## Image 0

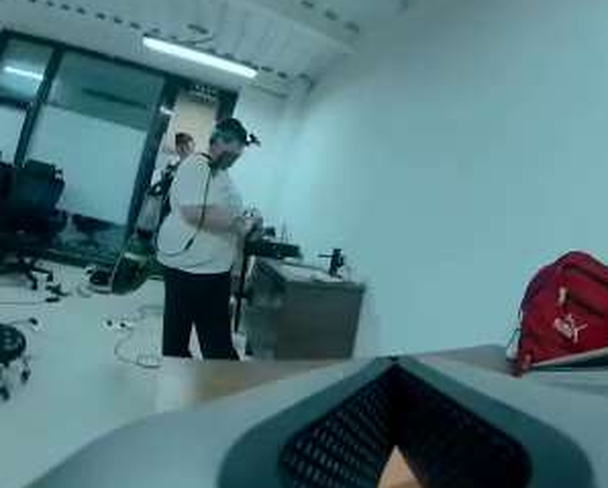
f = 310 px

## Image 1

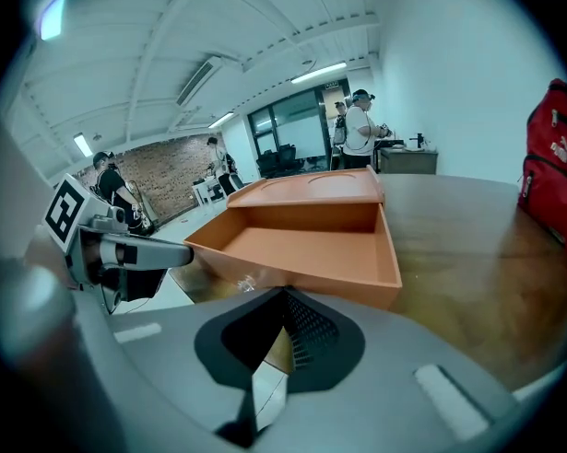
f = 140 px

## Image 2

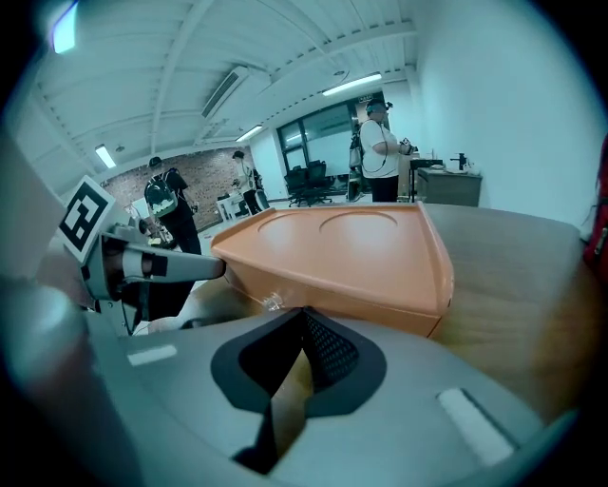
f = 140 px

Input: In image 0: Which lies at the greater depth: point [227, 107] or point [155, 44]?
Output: Point [227, 107]
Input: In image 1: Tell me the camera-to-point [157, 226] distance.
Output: Around 3.39 m
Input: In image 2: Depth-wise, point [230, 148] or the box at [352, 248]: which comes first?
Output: The box at [352, 248]
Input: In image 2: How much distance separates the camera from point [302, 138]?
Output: Around 3.88 m
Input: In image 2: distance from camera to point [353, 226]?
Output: Around 0.15 m
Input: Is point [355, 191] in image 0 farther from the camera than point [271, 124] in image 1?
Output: No
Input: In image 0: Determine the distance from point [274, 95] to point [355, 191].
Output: Around 2.59 m
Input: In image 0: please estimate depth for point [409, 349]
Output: Around 1.34 m
